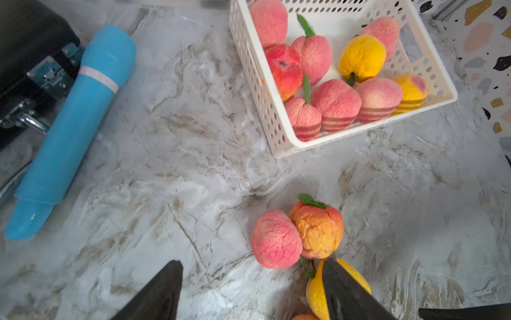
Poking the basket at <338, 19> so it moves away from the image's vertical centre line: right or left side? -> left
Looking from the camera, should the label 'the blue cylinder at <110, 51> is on the left of the speckled pink peach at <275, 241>' be rejected? -> no
Zoomed in at the top of this image and scrolling down, which of the blue cylinder at <110, 51> or the speckled pink peach comes into view first? -> the blue cylinder
Suppose you tipped the photo onto its side so its top edge faced right. Which of the blue cylinder at <110, 51> or the speckled pink peach would sit nearer the left edge? -> the speckled pink peach
If we want the speckled pink peach and the blue cylinder at <110, 51> less likely to touch, which way should the speckled pink peach be nudged sideways in the picture, right or left? -> right
Would the basket at <338, 19> be cut away before the middle if you cropped the photo bit by bit from its right side? -> yes
